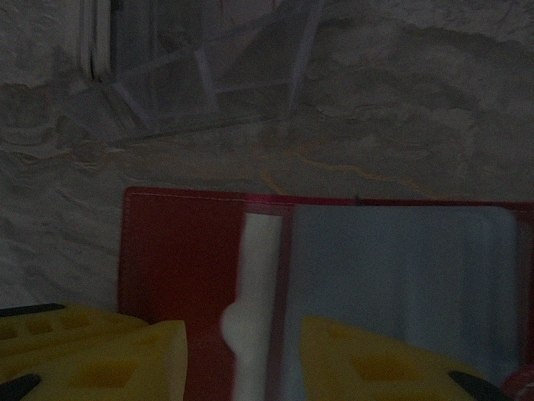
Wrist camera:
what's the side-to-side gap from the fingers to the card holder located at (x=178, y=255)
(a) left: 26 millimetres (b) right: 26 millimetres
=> a
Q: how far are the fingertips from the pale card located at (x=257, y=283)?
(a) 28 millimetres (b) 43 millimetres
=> b
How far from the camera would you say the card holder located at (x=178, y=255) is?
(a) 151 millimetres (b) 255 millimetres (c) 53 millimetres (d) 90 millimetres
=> a
